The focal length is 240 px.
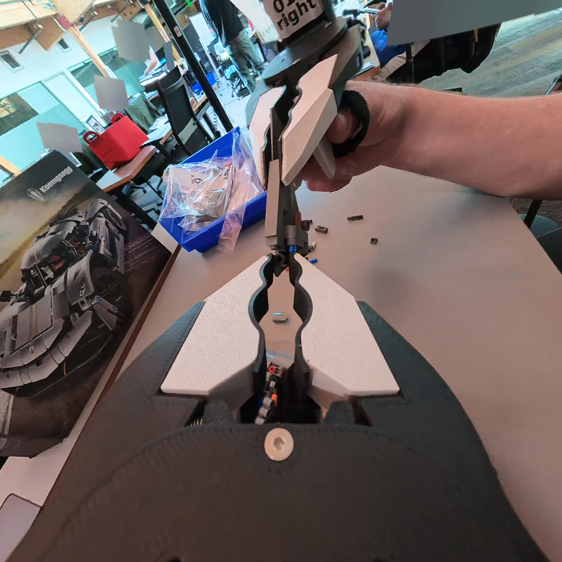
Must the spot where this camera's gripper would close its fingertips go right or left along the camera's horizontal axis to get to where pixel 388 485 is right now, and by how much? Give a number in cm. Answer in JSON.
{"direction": "right", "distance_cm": 2.0}

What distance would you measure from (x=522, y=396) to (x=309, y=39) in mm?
325

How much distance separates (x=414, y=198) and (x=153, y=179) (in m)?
4.88

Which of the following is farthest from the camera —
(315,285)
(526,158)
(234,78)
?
(234,78)

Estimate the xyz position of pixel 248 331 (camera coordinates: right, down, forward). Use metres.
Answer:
(-0.011, 0.017, 0.081)

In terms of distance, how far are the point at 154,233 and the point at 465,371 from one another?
74.6cm

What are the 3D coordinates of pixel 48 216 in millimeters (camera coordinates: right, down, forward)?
(-360, -100, 365)

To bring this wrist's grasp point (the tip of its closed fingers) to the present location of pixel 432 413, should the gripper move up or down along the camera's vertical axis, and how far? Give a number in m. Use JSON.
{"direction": "down", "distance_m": 0.048}

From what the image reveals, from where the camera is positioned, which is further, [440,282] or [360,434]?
[440,282]

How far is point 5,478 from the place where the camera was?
14.39 inches

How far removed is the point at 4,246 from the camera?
1.050 feet

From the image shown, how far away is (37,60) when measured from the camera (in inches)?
183.76

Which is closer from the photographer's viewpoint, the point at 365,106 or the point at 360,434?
the point at 360,434

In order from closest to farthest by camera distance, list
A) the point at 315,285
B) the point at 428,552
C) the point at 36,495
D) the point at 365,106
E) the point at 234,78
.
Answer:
the point at 428,552 < the point at 315,285 < the point at 365,106 < the point at 36,495 < the point at 234,78

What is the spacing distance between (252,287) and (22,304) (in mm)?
417

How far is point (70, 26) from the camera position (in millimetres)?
4698

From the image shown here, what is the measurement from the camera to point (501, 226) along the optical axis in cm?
26.9

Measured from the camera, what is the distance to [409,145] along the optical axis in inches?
9.83

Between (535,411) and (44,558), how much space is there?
271 mm

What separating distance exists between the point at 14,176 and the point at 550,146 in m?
0.66

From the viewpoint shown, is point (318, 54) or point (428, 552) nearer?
point (428, 552)

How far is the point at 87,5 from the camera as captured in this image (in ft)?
14.51

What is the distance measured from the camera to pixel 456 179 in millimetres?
278

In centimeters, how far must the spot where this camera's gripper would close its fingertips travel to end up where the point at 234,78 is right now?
643.7

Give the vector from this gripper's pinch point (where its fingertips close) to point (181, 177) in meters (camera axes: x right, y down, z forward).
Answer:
(-0.212, -0.205, 0.352)

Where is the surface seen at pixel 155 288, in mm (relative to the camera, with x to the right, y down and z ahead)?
(-269, 17, 507)

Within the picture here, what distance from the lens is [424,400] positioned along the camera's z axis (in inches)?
2.40
